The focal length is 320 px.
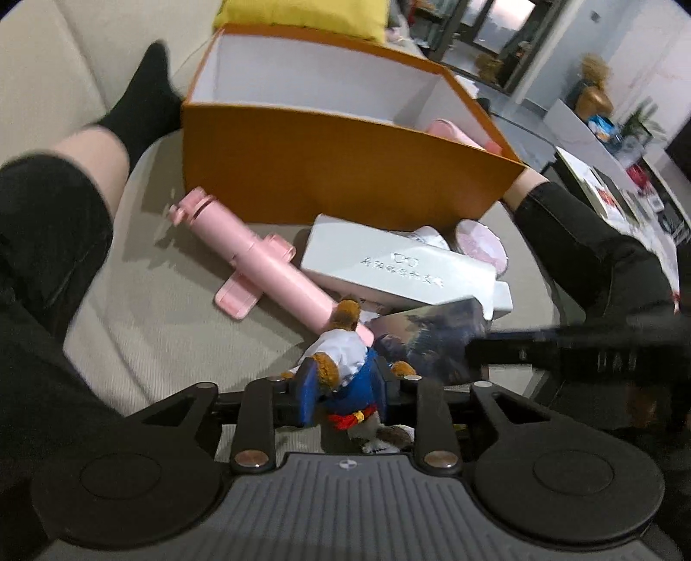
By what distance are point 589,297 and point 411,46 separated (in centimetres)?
101.0

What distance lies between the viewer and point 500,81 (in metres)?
2.375

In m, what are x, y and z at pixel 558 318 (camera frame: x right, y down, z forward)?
(0.281, 0.040, 0.360)

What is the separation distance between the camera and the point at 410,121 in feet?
1.452

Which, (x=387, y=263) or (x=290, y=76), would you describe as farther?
(x=290, y=76)

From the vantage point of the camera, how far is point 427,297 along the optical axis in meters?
0.243

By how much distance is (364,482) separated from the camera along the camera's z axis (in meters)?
0.055

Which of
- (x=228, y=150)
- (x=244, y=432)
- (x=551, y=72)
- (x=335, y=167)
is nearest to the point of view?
(x=244, y=432)

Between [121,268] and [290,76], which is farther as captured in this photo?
[290,76]

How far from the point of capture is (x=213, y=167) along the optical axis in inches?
8.80

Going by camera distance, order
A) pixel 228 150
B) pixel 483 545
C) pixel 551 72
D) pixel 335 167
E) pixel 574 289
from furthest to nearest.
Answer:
1. pixel 551 72
2. pixel 574 289
3. pixel 335 167
4. pixel 228 150
5. pixel 483 545

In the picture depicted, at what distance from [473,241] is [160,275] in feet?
0.970

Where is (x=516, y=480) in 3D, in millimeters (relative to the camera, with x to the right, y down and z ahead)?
(34, 38, 49)

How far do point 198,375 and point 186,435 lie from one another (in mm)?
160

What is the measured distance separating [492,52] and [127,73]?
3.948 meters

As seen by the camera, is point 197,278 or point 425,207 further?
point 425,207

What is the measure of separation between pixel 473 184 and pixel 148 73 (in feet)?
1.502

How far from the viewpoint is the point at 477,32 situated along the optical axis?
100.59 inches

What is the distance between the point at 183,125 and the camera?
7.17 inches

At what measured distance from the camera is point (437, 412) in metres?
0.079

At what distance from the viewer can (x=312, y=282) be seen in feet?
0.842

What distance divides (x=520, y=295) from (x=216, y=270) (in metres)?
0.336

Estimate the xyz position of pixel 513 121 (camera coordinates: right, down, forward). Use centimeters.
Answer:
(121.7, -121.4, 189.0)
